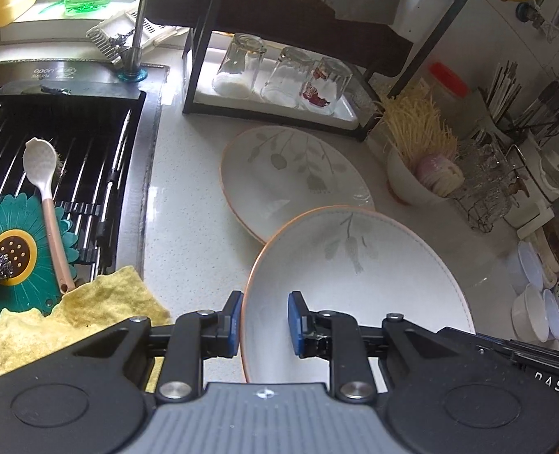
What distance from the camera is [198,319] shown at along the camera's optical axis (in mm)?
97

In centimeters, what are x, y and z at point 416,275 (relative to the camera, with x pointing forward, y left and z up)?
(21.9, -10.5, -3.7)

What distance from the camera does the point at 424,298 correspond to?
8.44 inches

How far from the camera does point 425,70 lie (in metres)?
0.523

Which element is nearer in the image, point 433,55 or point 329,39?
point 329,39

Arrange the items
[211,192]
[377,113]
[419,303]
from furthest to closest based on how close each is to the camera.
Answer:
[377,113], [211,192], [419,303]

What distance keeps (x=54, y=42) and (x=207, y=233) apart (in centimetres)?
45.7

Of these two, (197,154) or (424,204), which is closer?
(197,154)

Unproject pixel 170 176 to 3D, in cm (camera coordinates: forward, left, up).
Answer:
(31.0, 11.5, 5.3)

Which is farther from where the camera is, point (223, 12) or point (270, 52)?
point (270, 52)

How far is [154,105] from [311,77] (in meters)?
0.239

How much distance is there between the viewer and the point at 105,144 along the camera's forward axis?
0.382 meters

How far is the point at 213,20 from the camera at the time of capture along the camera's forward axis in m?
0.264

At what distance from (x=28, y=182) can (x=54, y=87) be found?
0.447 feet

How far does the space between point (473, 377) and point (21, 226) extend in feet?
1.383

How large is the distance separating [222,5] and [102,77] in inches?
7.71

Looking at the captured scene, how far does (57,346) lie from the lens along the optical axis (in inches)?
6.98

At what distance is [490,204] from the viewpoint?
470 millimetres

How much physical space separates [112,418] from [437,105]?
656mm

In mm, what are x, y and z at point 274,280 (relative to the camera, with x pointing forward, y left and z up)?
(171, 3, -30)

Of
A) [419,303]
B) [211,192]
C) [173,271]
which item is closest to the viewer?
[419,303]

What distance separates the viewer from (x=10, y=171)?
30.4 cm

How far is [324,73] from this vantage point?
1.402 feet
